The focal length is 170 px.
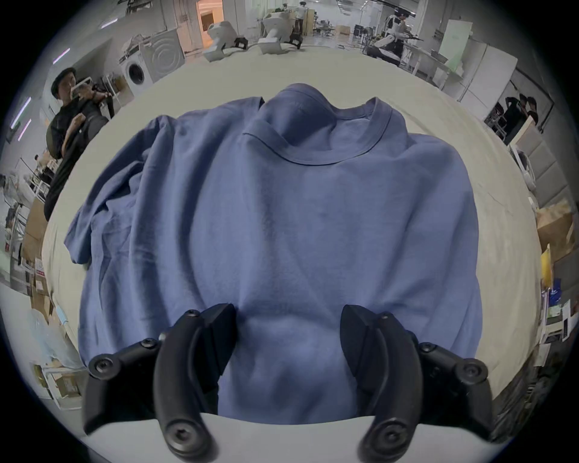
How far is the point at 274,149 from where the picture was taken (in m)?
0.18

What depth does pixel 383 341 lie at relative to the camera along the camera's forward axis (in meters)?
0.07

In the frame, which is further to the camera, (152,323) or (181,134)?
(181,134)

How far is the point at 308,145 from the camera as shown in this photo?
0.626 ft

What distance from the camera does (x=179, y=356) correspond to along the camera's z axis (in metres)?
0.06

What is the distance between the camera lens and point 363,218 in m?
0.16

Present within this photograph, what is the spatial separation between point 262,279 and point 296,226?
58 mm

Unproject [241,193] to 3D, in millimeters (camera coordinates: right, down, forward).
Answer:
(-49, -40, 170)

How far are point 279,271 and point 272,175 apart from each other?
0.319ft

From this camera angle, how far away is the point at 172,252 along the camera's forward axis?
16.0 cm

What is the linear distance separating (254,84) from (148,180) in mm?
223

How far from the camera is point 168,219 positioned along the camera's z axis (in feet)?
0.57

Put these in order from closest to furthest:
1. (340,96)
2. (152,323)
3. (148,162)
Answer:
(152,323) → (148,162) → (340,96)

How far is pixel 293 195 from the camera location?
169mm

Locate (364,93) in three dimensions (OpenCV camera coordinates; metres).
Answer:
(0.136, -0.253, 0.224)

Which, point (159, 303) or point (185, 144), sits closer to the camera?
point (159, 303)

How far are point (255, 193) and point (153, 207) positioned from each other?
148 millimetres

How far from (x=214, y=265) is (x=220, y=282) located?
0.059ft

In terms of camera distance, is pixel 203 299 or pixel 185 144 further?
pixel 185 144

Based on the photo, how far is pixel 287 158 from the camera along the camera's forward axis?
0.18m

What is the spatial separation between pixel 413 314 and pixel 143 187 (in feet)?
1.15

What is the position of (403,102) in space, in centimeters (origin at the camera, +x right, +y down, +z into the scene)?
(24.2, -27.4, 23.9)

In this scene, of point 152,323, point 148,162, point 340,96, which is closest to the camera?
point 152,323
